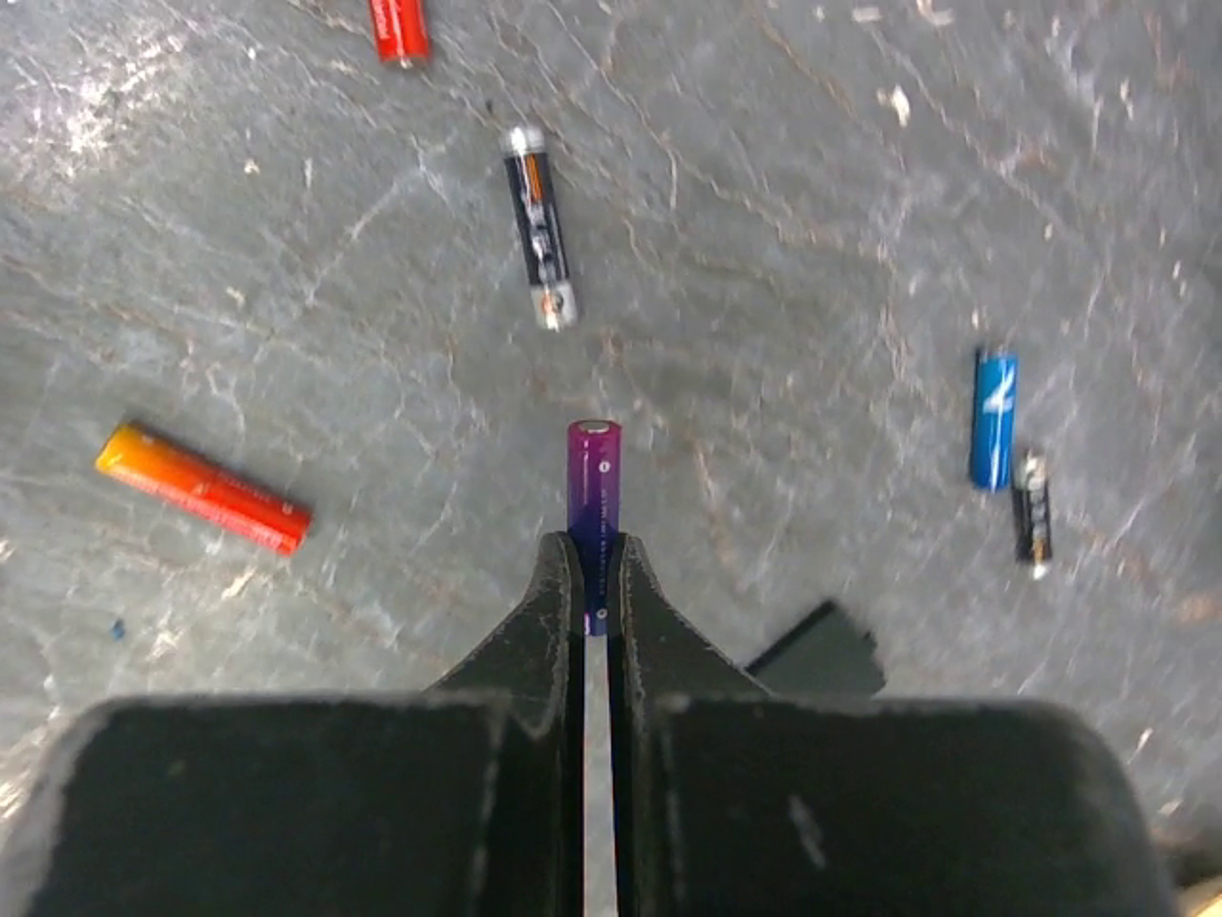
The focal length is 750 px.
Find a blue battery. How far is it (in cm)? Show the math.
Position in the image: (995, 362)
Edge pixels: (989, 490), (998, 349)
Span in the image = √((998 − 989)² + (490 − 349)²) = 141 px
True span ≈ 4.2 cm
Depth = focal length × true span / span in the image = 750 × 4.2 / 141 = 22.3 cm
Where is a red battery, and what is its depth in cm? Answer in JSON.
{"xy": [401, 33], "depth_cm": 14.4}
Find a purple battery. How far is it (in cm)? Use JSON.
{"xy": [592, 438], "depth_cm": 13.6}
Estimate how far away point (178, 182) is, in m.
0.147
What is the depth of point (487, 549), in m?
0.189
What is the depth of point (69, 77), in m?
0.138
